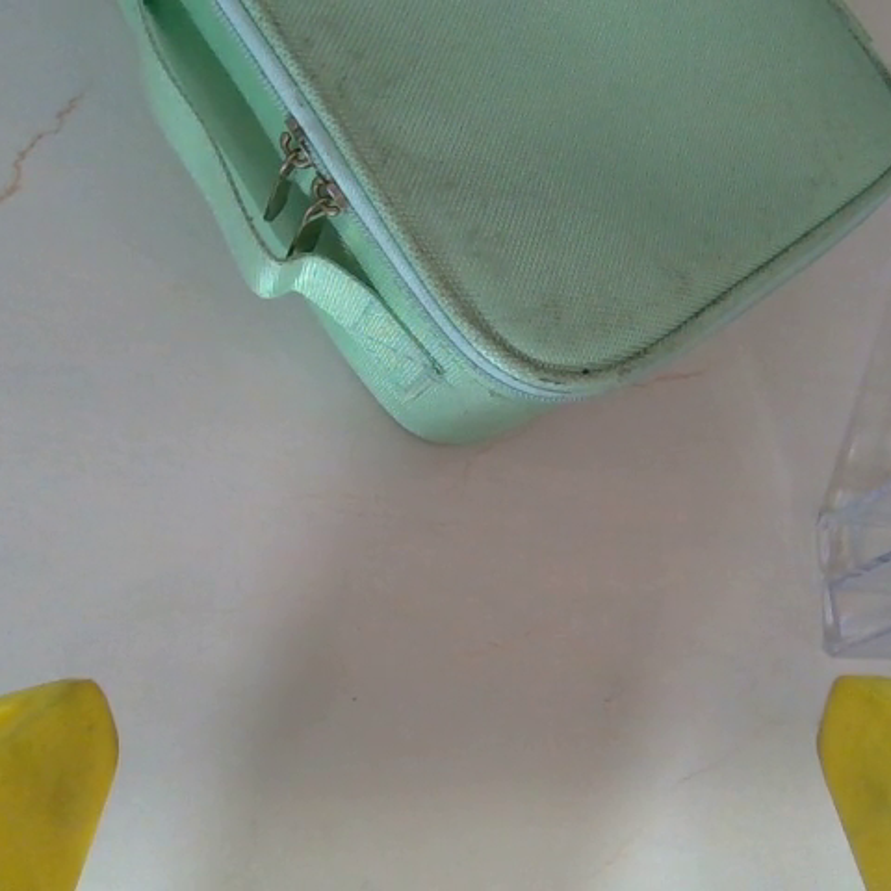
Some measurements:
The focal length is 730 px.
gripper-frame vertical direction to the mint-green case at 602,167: up
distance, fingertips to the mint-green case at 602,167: 7 in
